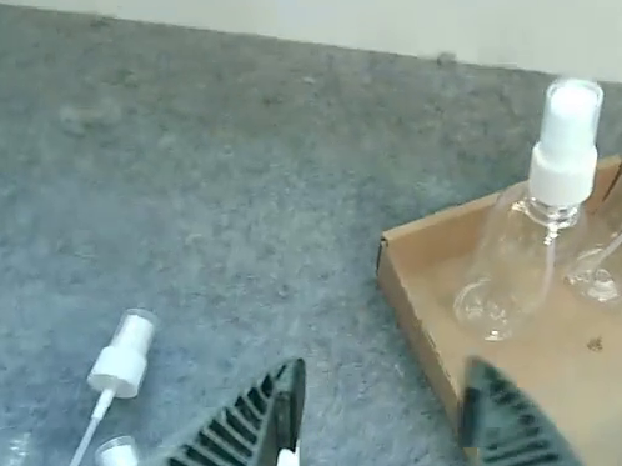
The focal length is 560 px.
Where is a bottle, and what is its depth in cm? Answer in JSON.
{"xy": [535, 226], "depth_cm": 23.2}
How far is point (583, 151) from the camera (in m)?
0.195
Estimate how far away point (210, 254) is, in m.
0.323
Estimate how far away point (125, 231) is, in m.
0.330
